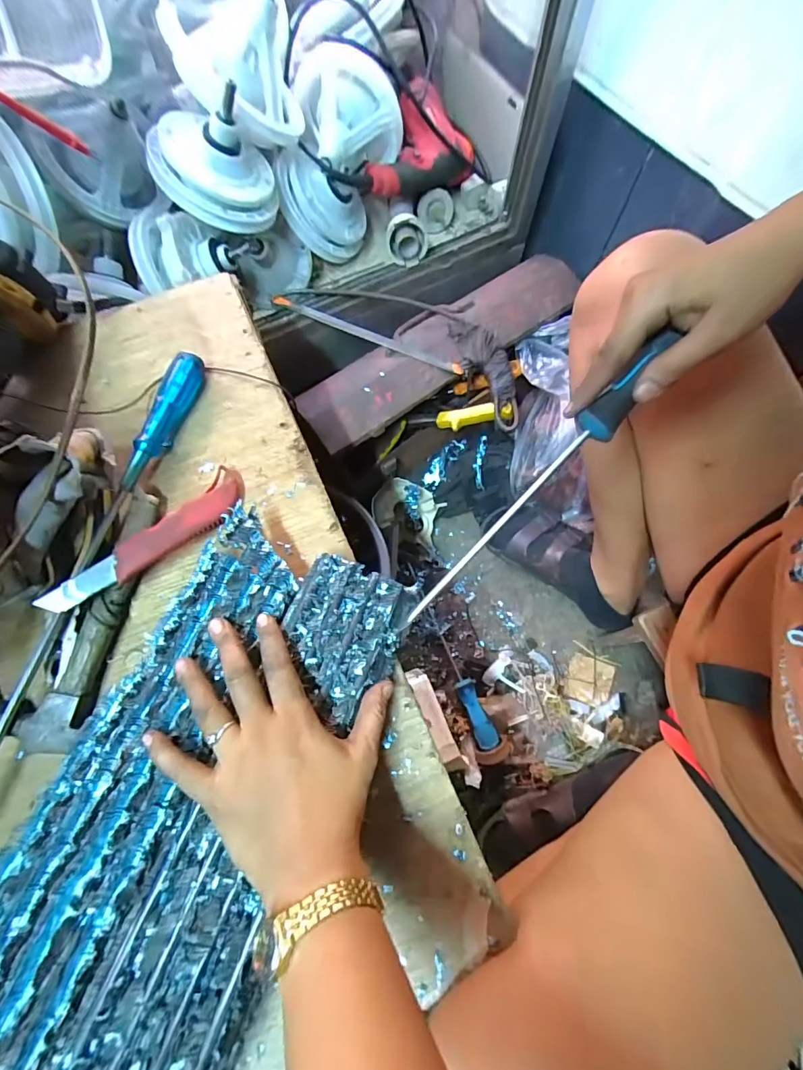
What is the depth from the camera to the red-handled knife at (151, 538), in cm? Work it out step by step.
Edge pixels: (52, 613), (241, 477)
Actual size across the view ≈ 19.0 cm
Size in the image = √((241 − 52)² + (613 − 477)²) = 233 px
Focal length ≈ 430 px
Distance = focal length × actual size ÷ size in the image = 430 × 19.0 ÷ 233 = 35.1 cm
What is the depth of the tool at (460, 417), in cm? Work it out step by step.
Edge pixels: (411, 426), (510, 406)
Actual size across the view ≈ 14.2 cm
Size in the image = √((510 − 411)² + (426 − 406)²) = 101 px
Distance = focal length × actual size ÷ size in the image = 430 × 14.2 ÷ 101 = 60.5 cm
